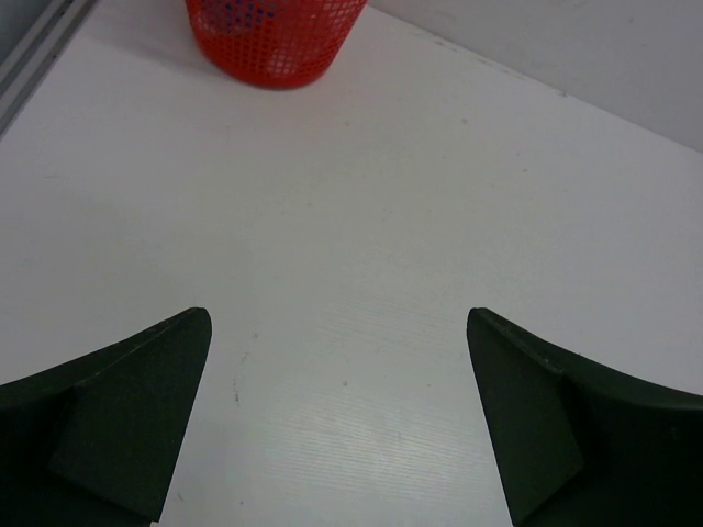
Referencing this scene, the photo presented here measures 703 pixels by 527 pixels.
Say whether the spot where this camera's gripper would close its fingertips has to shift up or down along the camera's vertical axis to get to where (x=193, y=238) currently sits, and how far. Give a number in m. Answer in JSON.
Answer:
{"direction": "up", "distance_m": 0.045}

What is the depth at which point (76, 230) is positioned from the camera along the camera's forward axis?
0.368m

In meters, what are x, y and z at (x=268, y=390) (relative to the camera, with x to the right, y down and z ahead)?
(-0.073, 0.103, 0.365)

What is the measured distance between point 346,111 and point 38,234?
0.346 m

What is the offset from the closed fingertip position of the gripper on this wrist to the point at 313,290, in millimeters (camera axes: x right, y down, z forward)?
(-34, 4, 266)

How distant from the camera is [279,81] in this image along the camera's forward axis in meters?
0.490

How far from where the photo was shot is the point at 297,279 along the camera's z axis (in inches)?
16.33

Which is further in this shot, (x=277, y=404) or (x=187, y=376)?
(x=277, y=404)

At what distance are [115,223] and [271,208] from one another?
0.143 metres

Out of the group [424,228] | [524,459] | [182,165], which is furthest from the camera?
[424,228]

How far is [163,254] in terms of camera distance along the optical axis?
384 mm

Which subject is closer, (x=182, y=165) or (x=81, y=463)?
(x=81, y=463)

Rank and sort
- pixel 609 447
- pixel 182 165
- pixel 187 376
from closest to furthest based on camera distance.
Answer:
1. pixel 609 447
2. pixel 187 376
3. pixel 182 165

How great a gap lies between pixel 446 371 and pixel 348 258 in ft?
0.490

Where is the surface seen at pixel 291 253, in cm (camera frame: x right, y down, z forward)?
(-6.2, -1.6, 42.4)

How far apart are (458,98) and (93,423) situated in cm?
61.4

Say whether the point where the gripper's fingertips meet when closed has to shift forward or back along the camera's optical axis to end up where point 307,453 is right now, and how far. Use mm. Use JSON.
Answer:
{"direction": "forward", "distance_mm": 205}

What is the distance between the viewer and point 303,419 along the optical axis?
0.365m

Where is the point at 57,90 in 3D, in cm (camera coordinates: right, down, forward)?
(-29.0, -17.5, 41.5)

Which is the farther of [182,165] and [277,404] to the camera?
[182,165]

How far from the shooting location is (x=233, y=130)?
461mm

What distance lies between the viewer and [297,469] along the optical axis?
0.348 metres

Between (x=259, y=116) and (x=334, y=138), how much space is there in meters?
0.087

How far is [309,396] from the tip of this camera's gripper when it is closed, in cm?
24.6

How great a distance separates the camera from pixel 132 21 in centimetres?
47.6

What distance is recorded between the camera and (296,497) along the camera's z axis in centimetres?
33.9

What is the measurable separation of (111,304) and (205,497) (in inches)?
6.77
